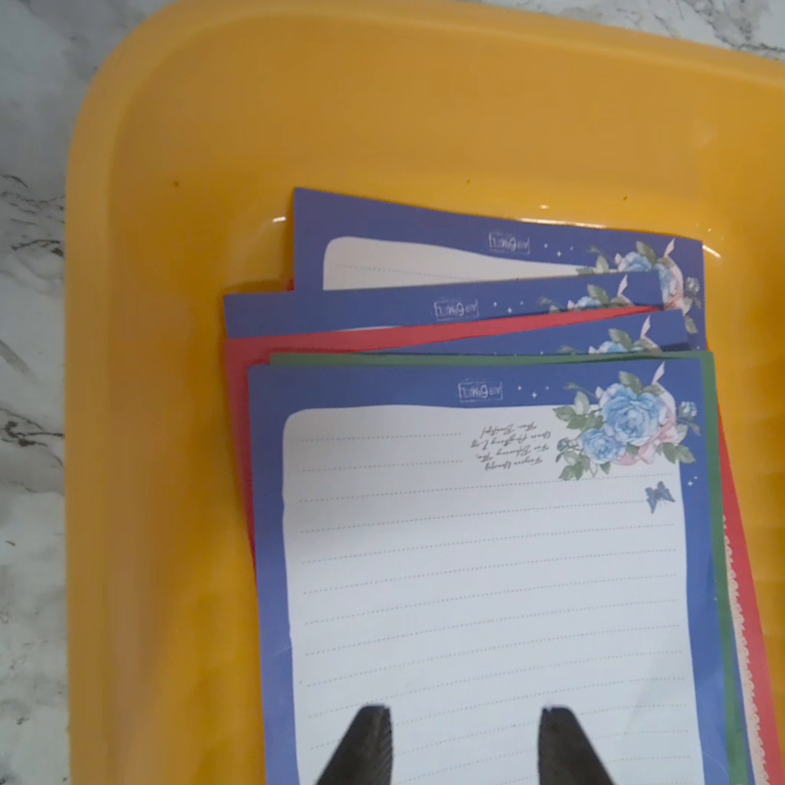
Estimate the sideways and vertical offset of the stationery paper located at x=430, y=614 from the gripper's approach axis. 1.1 cm to the left / 5.0 cm down
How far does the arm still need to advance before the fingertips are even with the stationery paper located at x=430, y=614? 7.7 cm
